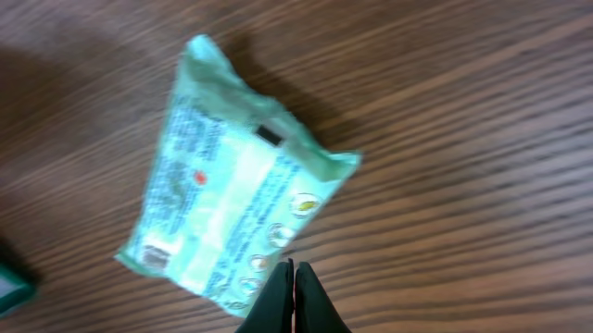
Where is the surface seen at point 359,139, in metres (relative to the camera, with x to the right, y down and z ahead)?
(0.029, -0.012, 0.132)

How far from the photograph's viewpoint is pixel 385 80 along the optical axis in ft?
0.395

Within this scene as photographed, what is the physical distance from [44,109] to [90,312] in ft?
0.485

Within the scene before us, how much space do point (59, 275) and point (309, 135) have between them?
7.81 inches

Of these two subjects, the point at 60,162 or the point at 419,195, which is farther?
the point at 60,162

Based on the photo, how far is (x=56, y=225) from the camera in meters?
0.181

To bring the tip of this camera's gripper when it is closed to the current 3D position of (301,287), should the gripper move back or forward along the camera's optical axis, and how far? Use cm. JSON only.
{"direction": "back", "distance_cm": 2.1}

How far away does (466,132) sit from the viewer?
0.124 meters

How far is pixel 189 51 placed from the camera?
122 millimetres

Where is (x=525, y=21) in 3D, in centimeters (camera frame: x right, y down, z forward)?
(8.2, -5.1, 10.6)

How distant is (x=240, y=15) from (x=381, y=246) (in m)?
0.125

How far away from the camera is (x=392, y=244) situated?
15.1 cm

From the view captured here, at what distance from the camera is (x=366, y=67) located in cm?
11.9

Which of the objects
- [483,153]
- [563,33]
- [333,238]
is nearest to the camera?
[563,33]

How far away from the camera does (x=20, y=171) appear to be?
168mm

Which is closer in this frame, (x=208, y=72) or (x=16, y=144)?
(x=208, y=72)

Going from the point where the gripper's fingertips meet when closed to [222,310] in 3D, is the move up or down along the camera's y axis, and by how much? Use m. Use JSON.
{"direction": "down", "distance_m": 0.057}

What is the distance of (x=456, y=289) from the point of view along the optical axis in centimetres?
15.7

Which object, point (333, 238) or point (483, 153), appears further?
point (333, 238)

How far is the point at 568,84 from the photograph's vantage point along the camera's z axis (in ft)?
0.366

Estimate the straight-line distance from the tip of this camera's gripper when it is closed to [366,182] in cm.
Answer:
6.2

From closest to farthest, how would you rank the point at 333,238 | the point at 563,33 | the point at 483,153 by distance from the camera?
the point at 563,33 < the point at 483,153 < the point at 333,238

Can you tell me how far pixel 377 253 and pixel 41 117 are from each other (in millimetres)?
186

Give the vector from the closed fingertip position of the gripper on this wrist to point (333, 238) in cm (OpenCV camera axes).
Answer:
(2.1, 0.3, 6.0)

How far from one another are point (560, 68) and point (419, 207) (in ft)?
0.245

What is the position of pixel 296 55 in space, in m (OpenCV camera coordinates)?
(0.001, -0.045, 0.121)

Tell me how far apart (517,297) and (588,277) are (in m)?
0.031
